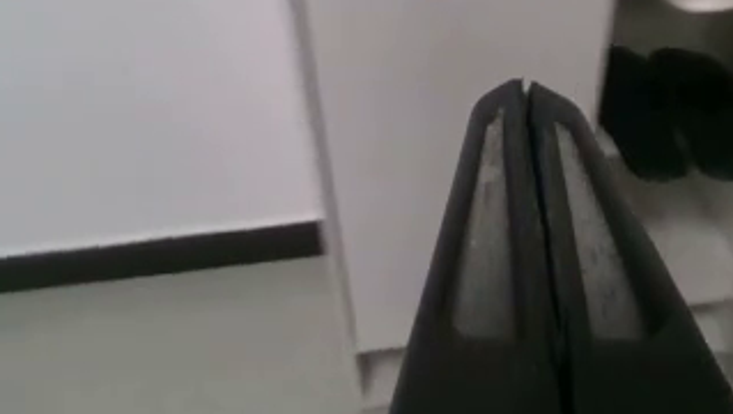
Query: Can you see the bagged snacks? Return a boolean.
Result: false
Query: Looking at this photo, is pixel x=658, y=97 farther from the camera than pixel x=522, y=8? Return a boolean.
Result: true
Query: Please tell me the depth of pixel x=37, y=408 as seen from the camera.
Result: about 39.1 in
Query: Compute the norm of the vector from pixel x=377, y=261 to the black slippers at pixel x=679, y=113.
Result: about 13.6 in
